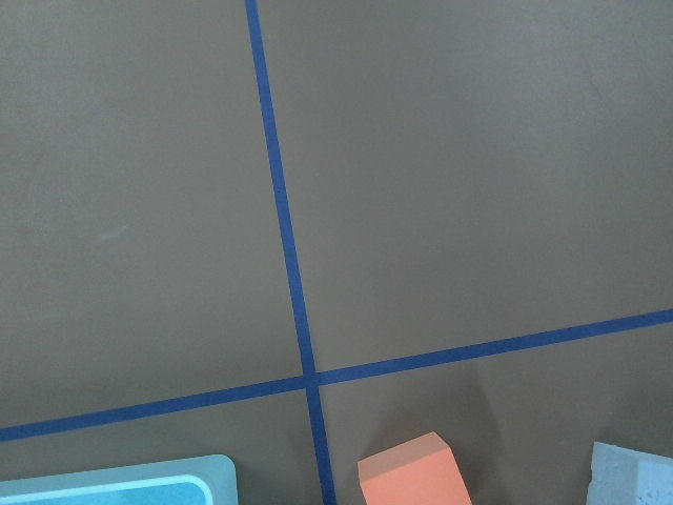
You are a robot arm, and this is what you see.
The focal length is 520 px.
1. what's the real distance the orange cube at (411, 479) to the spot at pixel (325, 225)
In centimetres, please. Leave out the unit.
19.5
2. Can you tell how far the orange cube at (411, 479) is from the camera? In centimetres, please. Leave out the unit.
31.6
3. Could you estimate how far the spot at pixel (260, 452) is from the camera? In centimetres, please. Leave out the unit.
37.5
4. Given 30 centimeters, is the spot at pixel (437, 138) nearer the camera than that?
No
